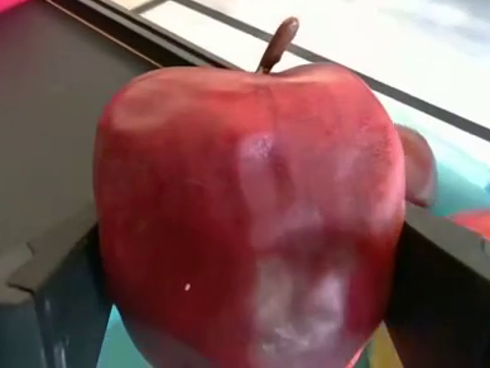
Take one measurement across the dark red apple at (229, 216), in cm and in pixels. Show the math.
Physical size ≈ 5.8 cm
Edges: (99, 216), (403, 216)
Size in the image = 403 − 99 = 304 px
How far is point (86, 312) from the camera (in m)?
0.078
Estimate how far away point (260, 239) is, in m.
0.070
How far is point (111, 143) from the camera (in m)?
0.080
